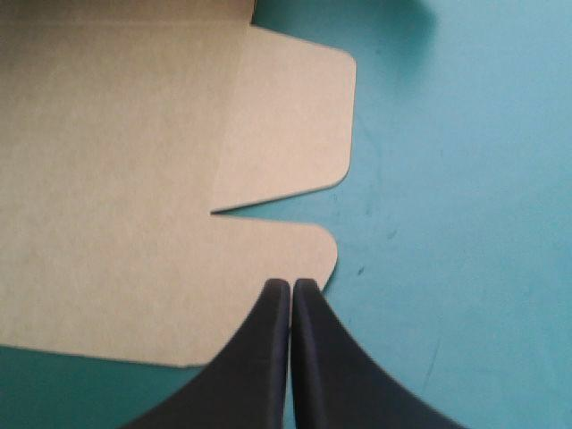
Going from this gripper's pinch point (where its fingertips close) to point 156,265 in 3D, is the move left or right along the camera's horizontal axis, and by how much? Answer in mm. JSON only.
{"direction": "left", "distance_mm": 88}

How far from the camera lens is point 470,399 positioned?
24.9 centimetres

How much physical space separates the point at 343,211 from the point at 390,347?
0.09 m

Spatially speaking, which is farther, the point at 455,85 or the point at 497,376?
the point at 455,85

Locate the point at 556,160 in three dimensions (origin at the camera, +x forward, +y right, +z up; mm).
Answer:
(302, 184, 23)

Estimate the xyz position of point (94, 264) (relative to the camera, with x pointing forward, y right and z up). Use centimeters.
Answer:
(30.3, -13.0, -4.8)

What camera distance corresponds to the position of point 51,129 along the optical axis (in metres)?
0.35

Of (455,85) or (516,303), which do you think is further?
(455,85)

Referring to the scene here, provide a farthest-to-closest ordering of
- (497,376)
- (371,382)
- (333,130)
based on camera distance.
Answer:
1. (333,130)
2. (497,376)
3. (371,382)

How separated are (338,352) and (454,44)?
0.33 metres

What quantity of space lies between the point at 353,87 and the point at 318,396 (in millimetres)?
302

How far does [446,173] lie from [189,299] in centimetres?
19.3

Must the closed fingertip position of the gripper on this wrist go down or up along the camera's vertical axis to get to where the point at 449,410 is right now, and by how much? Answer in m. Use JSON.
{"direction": "down", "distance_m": 0.088}

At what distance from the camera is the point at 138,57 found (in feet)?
1.24

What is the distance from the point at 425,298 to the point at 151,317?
17.3 cm

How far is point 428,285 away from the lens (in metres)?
0.28

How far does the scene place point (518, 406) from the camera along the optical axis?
0.24m

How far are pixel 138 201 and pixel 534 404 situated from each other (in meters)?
0.28

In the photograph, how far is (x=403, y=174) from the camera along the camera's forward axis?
309 mm

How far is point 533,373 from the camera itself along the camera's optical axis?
0.25m

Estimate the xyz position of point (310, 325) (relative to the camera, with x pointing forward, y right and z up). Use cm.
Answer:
(9.2, 0.5, -2.7)

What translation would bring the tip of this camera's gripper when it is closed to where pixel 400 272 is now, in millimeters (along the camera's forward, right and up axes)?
(159, 72, -18)

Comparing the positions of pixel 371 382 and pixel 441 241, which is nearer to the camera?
pixel 371 382

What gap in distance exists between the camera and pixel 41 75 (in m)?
0.38

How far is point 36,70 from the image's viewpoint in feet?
1.26

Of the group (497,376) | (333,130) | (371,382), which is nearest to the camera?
(371,382)

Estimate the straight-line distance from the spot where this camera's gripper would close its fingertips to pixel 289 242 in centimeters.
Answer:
17.4
